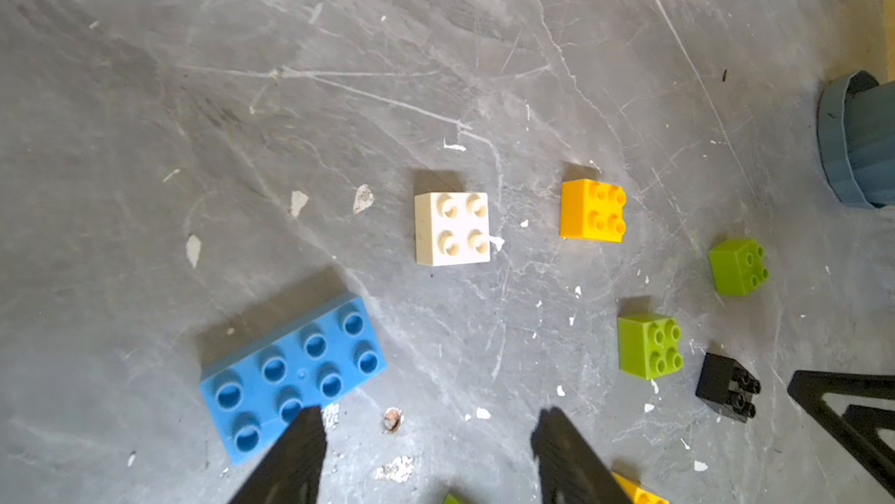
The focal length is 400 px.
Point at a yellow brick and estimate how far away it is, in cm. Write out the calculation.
Location: (591, 201)
Opposite edges: (561, 209), (622, 211)
Apparent size = sqrt((622 - 561)^2 + (211 - 209)^2) = 61 px
Physical size: about 3.5 cm
Depth = focal length * physical size / apparent size = 400 * 3.5 / 61 = 23.0 cm
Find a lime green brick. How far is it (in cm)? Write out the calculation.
Location: (647, 331)
Opposite edges: (619, 347), (678, 344)
Apparent size = sqrt((678 - 619)^2 + (347 - 344)^2) = 59 px
Physical size: about 3.5 cm
Depth = focal length * physical size / apparent size = 400 * 3.5 / 59 = 23.7 cm
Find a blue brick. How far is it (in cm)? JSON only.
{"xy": [319, 356], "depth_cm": 15.3}
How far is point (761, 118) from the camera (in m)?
0.356
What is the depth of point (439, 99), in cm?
21.1
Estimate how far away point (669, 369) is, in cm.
24.7
